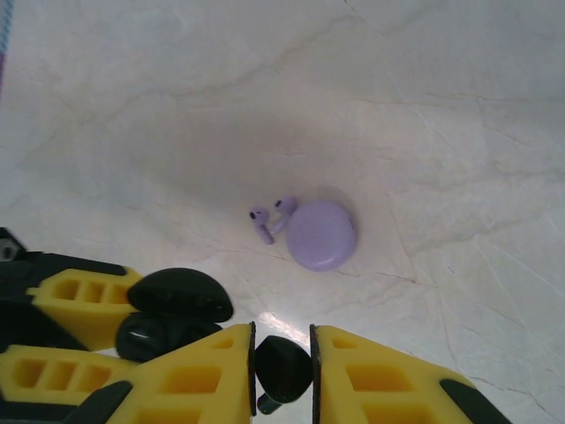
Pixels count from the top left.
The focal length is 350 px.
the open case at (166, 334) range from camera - 0.146 m
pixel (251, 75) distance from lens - 0.285 m
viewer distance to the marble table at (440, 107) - 0.213 m
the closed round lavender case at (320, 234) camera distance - 0.232 m
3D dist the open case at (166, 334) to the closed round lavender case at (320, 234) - 0.121 m
